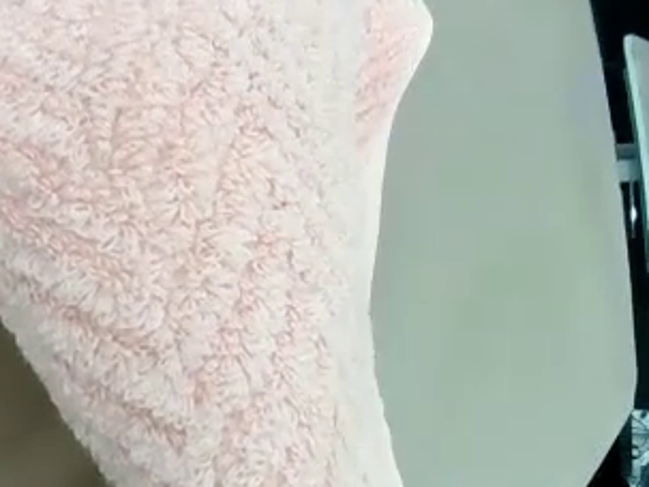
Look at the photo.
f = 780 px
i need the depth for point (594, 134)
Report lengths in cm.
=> About 78.8 cm.
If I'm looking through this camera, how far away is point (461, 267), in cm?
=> The camera is 47.2 cm from point (461, 267).
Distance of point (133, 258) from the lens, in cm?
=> Point (133, 258) sits about 10.2 cm away.
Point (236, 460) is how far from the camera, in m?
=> 0.101 m, roughly.
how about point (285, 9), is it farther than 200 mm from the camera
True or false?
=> false
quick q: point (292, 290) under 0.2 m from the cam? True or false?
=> true
